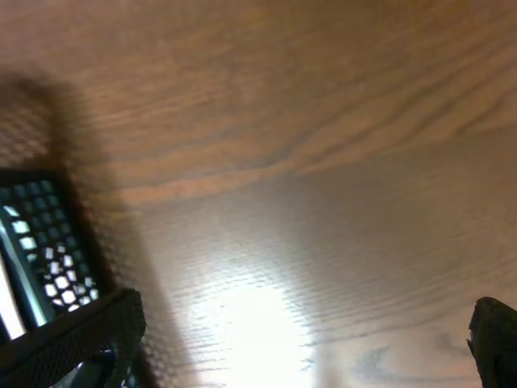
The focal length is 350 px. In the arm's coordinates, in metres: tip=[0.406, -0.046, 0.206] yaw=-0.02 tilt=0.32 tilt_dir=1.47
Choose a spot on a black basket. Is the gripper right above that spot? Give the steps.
Black basket: pixel (18, 203)
Where the gripper would land: (298, 204)
Error right in the image ≈ -0.198 m
Error up in the image ≈ 0.009 m
Image right, in the arm's axes = (cos(yaw), sin(yaw)) = (cos(-0.02), sin(-0.02)) = (1.000, -0.020)
Image up, in the arm's axes = (-sin(yaw), cos(yaw)) = (0.020, 1.000)
Move = error right × image right + error up × image up = -0.198 × (1.000, -0.020) + 0.009 × (0.020, 1.000) = (-0.198, 0.013) m
Target = tip + move = (0.406, -0.046) + (-0.198, 0.013) = (0.208, -0.033) m
Length of the move = √((-0.198)² + 0.013²) = 0.198 m
Lined up (within 0.02 m)? 0.198 ≥ 0.02, so no
